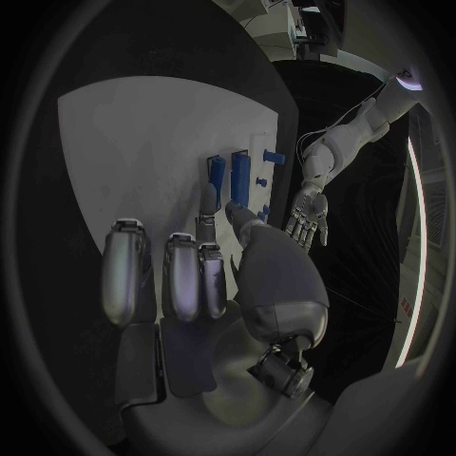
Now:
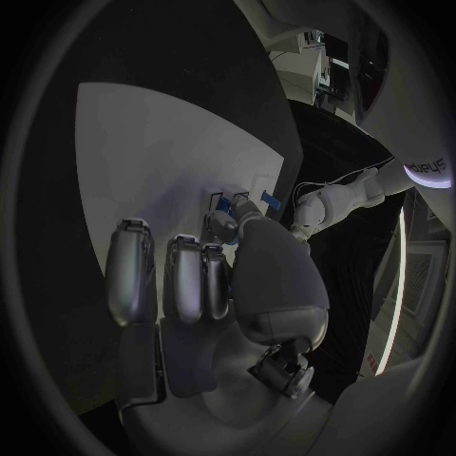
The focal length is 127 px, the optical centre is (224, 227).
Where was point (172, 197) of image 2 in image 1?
[167, 172]
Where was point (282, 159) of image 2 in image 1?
[276, 114]
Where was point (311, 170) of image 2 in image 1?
[310, 124]
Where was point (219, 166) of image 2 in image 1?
[210, 131]
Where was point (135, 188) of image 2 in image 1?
[127, 173]
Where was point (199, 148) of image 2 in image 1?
[184, 117]
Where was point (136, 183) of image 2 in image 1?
[127, 168]
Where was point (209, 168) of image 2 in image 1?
[199, 135]
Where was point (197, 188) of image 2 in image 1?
[191, 158]
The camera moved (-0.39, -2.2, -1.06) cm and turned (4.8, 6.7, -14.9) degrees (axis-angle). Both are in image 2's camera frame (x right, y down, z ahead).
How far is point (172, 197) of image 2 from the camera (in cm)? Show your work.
Match in image 1: (167, 172)
Lens distortion: too large to triangulate
Depth ~ 11.3 cm
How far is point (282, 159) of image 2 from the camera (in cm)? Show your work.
Match in image 1: (276, 114)
Lens distortion: too large to triangulate
Depth ~ 31.6 cm
